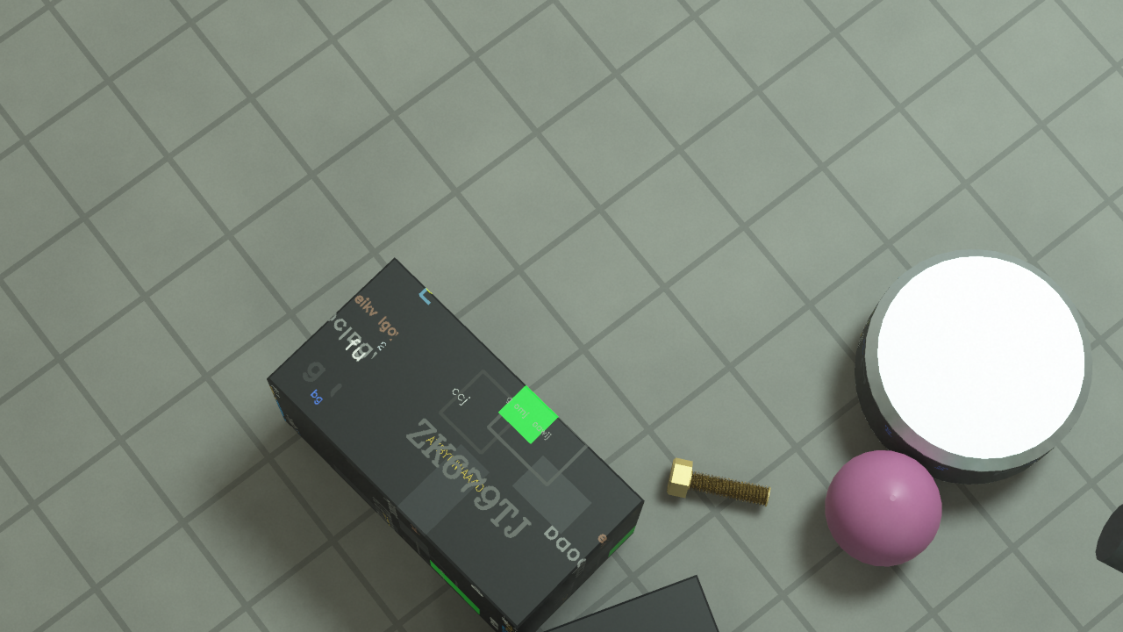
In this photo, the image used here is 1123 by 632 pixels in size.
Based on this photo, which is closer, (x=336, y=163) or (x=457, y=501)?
(x=457, y=501)

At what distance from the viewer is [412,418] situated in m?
0.806

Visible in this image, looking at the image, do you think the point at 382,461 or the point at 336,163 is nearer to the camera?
the point at 382,461

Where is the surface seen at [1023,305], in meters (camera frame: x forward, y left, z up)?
(0.860, -0.172, 0.004)

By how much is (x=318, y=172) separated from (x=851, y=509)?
0.246 meters

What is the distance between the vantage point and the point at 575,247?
2.946 feet

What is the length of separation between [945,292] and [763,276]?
74 mm

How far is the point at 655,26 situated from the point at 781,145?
0.228 ft

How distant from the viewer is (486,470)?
0.802 m

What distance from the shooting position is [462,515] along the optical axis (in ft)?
2.618

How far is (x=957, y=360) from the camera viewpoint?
0.855 m

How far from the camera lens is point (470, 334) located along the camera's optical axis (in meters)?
0.814

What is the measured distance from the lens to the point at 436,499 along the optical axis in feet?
2.622

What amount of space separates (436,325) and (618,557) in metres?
0.122

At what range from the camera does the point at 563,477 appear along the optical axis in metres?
0.802

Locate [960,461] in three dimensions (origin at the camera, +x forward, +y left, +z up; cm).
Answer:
(84.7, -14.6, -5.3)
